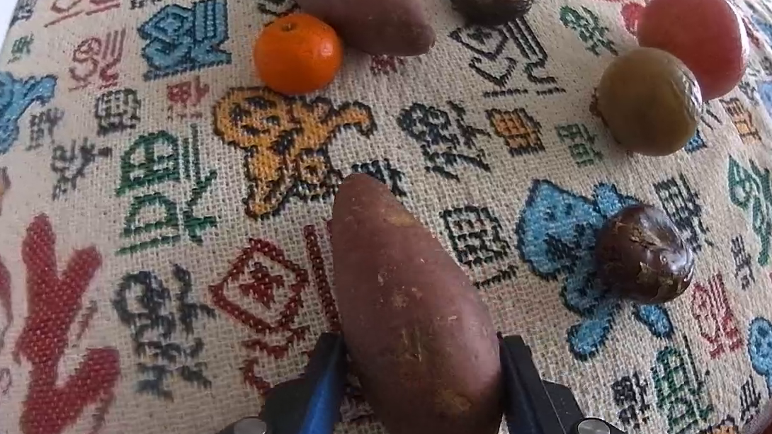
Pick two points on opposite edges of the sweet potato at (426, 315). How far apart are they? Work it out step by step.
True span ~ 3.6 cm
Edge pixels: (346, 346), (479, 296)
Span in pixels = sqrt((479 - 346)**2 + (346 - 296)**2) = 142 px
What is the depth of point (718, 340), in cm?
16.2
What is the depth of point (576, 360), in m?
0.144
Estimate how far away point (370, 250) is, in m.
0.110
